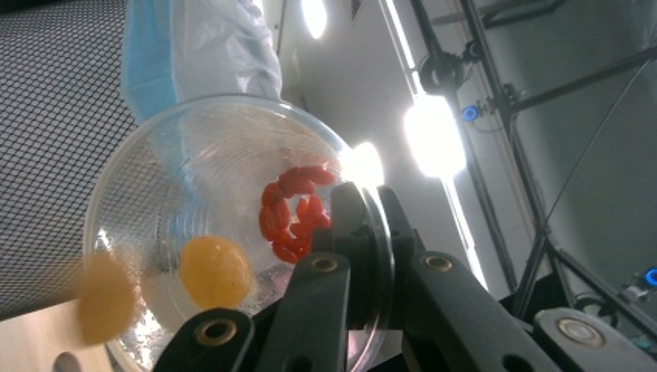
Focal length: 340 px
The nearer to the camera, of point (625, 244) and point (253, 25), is point (253, 25).
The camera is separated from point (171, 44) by 16 cm.
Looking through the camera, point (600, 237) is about 217 cm away.
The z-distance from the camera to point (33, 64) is 18 cm.
